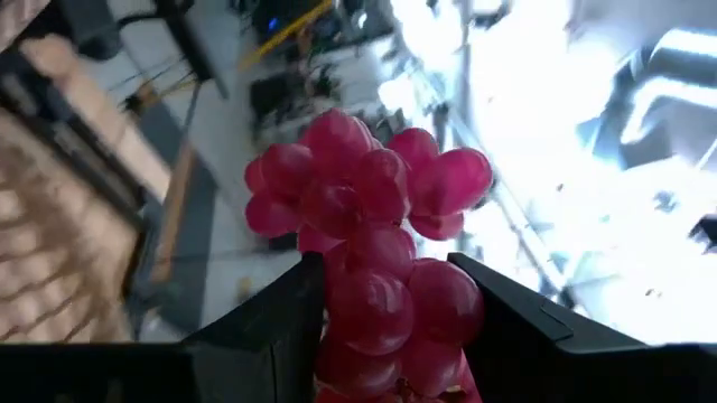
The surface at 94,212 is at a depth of 50.9 cm.
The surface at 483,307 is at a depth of 8.2 cm.
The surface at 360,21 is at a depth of 524.2 cm.
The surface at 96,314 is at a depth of 28.3 cm.
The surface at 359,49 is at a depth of 526.5 cm.
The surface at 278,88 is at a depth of 508.8 cm.
